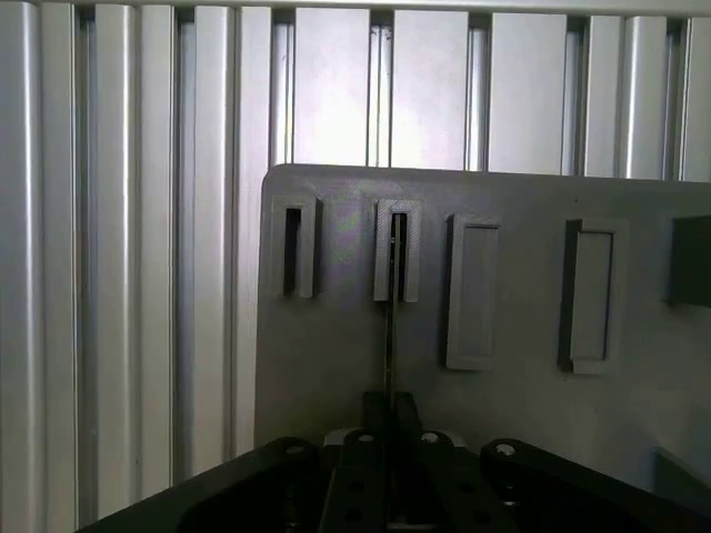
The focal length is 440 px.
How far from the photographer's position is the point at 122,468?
179mm

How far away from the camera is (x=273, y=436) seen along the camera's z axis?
0.172 metres

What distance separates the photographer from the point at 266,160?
0.175 m

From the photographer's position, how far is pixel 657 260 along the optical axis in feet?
0.553

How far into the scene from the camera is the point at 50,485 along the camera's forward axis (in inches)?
7.06

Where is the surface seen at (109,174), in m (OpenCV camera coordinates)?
(-0.099, -0.039, 0.175)

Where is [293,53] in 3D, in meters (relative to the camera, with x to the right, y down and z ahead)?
(-0.024, -0.088, 0.175)

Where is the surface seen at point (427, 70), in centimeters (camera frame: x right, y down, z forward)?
(2.9, -8.0, 17.4)

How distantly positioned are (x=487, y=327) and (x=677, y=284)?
73 mm

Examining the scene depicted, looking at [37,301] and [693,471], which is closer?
[693,471]

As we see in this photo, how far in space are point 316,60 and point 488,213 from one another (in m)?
0.091

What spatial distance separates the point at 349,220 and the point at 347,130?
1.45 inches

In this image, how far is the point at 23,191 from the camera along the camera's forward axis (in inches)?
6.92

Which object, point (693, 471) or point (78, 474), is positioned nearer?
point (693, 471)

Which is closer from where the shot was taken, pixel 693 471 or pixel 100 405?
pixel 693 471

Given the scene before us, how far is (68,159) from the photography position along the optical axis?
0.175 metres

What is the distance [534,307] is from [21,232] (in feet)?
0.682

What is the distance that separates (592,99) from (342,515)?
0.179m

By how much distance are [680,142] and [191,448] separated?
236 mm

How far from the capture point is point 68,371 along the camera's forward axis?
17.8 cm

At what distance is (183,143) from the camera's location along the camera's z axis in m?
0.177
